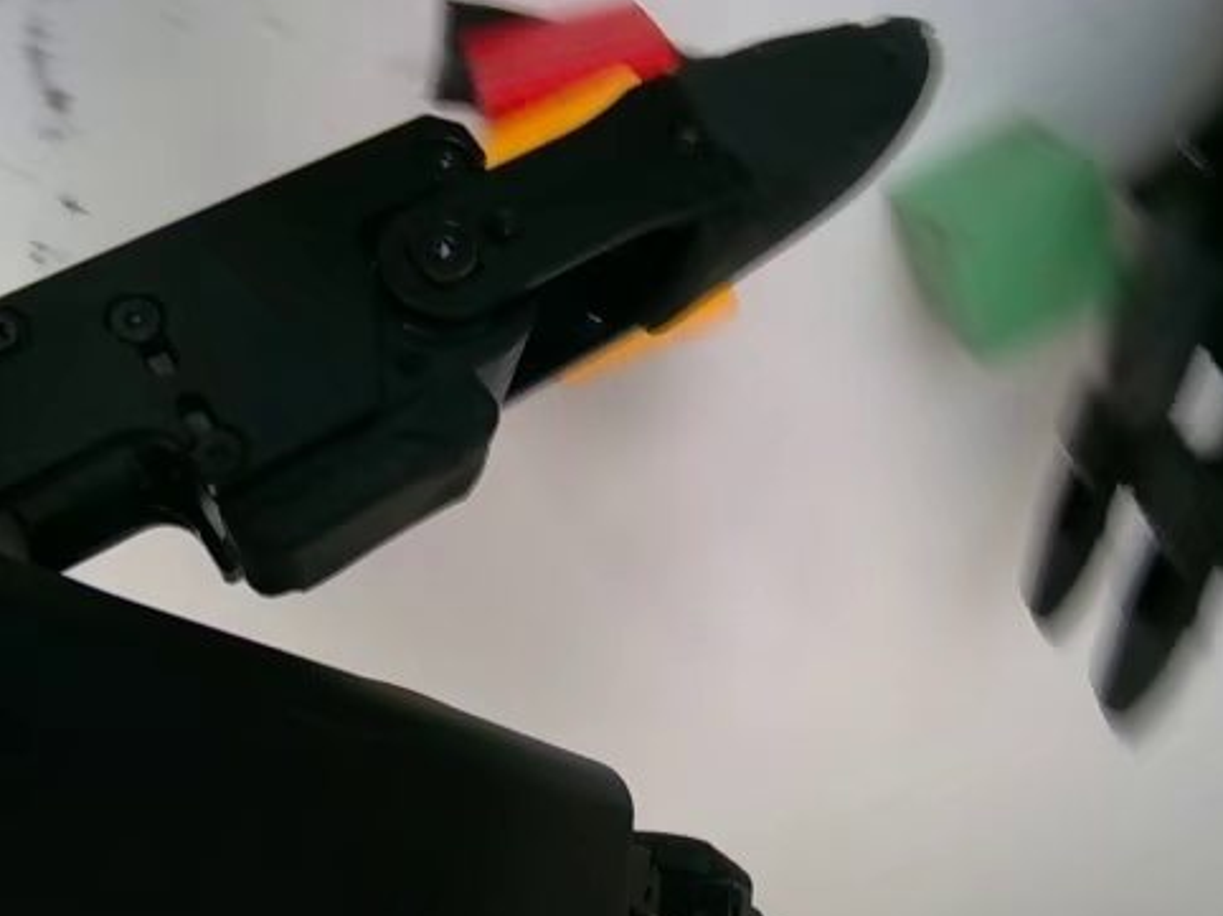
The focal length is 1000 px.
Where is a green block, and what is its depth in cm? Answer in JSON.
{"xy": [1000, 222], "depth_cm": 28.4}
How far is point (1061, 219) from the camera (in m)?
0.28
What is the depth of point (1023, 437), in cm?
39.8
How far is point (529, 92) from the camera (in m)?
0.24
